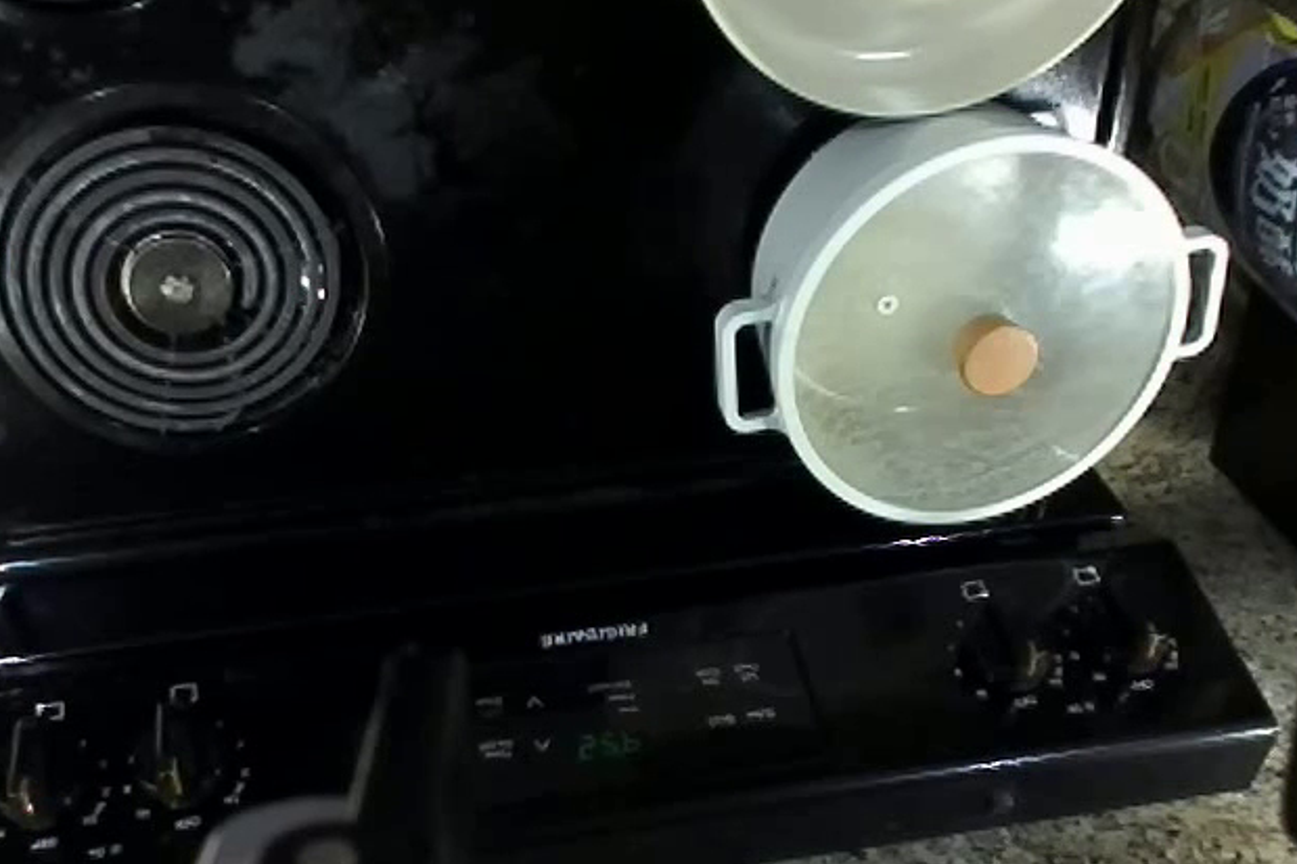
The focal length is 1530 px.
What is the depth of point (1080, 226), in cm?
85.1
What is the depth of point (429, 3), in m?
0.801
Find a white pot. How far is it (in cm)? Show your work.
Pixel: (959, 220)
Edges: (847, 502), (1076, 142)
Apparent size = sqrt((1076 - 847)^2 + (502 - 142)^2) = 427 px
True size ≈ 22.7 cm
Distance from the camera = focal length * true size / apparent size = 1530 * 22.7 / 427 = 81.3 cm
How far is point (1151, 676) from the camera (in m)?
0.934
